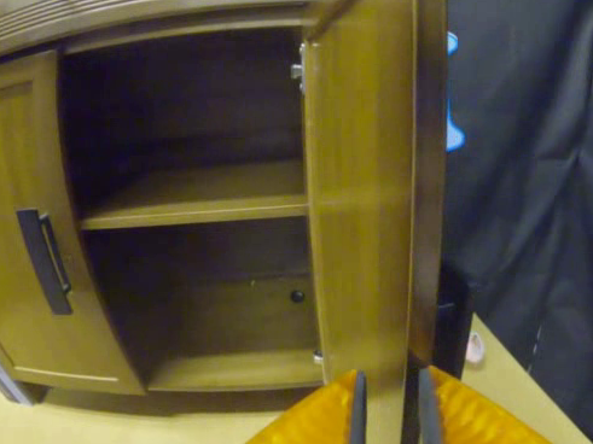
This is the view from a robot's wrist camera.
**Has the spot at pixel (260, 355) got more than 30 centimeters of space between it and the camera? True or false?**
true

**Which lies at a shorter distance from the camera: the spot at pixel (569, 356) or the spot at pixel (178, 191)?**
the spot at pixel (178, 191)

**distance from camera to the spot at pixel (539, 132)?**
approx. 80.2 centimeters

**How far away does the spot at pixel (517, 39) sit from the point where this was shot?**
approx. 73.8 centimeters

